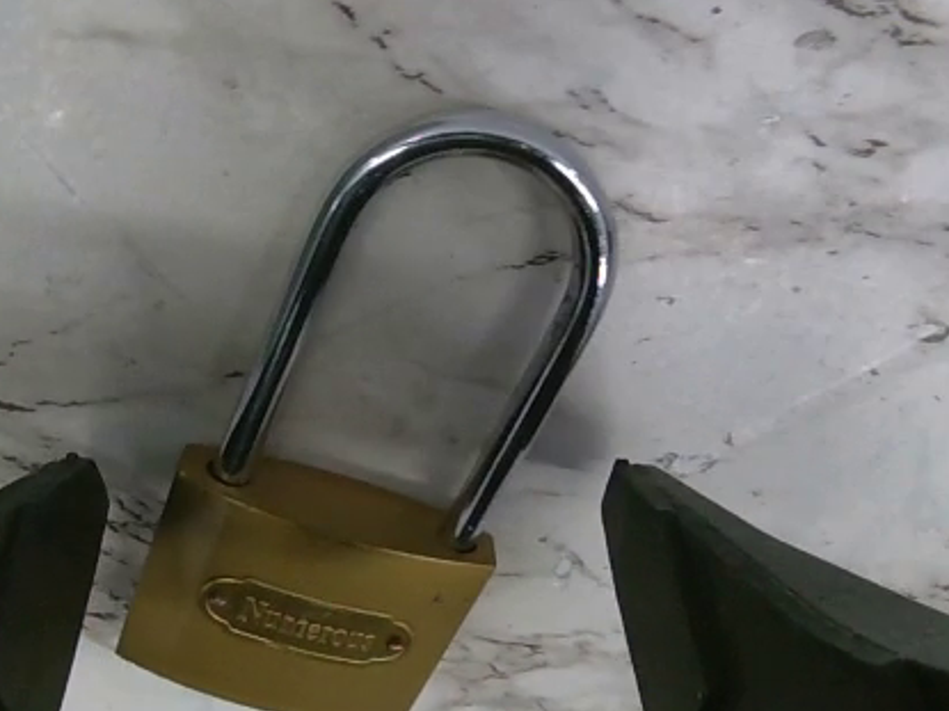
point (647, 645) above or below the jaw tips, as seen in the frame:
below
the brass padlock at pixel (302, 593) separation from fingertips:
0.021m
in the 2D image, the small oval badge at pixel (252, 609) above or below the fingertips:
below
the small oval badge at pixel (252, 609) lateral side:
left
